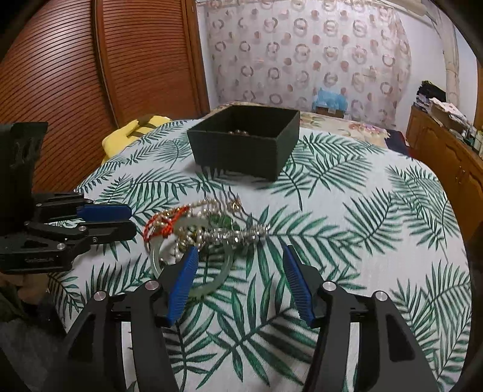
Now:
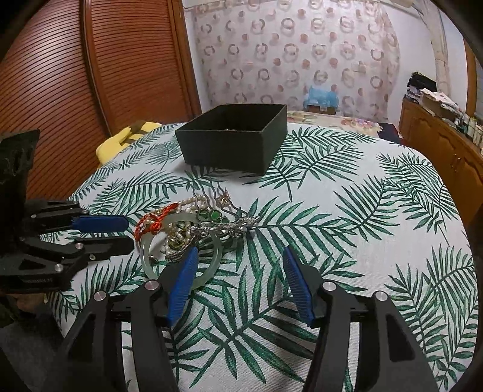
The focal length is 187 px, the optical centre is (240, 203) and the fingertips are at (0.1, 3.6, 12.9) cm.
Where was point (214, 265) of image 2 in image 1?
[225, 271]
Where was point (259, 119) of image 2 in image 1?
[271, 123]
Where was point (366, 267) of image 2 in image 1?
[368, 280]
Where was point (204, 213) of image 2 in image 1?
[215, 218]
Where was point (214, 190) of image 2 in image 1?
[225, 194]
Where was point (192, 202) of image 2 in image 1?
[203, 205]
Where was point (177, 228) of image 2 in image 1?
[187, 231]
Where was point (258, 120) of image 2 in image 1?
[270, 124]
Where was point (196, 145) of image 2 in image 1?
[208, 147]
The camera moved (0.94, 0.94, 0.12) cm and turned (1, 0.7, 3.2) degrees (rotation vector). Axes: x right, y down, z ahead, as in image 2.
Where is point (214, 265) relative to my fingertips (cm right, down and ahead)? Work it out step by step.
Same point in image 1: (225, 271)
Lens distortion: small
With the camera's turn undone = (225, 271) rotated by (-1, -0.7, -3.2) degrees = (227, 276)
Disparity in x = 227 - 214 = 13 px
Pixels from centre = 227 - 240 = -13 px
Depth = (focal length · move right - pixels from centre · move ahead) / disparity = (187 · 0.94 - (-13) · 0.12) / 13 = (175.78 - (-1.56)) / 13 = 177.34 / 13 = 13.6 cm
Right of the camera ≈ -2.0 cm
Down from the camera ≈ 4.8 cm
From the fingertips = (right, down, depth) - fingertips = (-2.0, 4.8, 13.6) - (0.1, 3.6, 12.9) = (-2.1, 1.2, 0.7) cm
Is that point where the fingertips would close? maybe
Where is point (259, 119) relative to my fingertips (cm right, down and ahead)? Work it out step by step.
Same point in image 1: (271, 123)
Lens distortion: small
With the camera's turn undone = (271, 123) rotated by (-1, -0.7, -3.2) degrees = (264, 125)
Disparity in y = 125 - 119 = 6 px, too small to triangulate
Estimated depth ≈ 29.4 cm
Right of the camera ≈ 3.2 cm
Down from the camera ≈ -14.3 cm
From the fingertips = (right, down, depth) - fingertips = (3.2, -14.3, 29.4) - (0.1, 3.6, 12.9) = (3.1, -17.9, 16.5) cm
Is that point where the fingertips would close? no
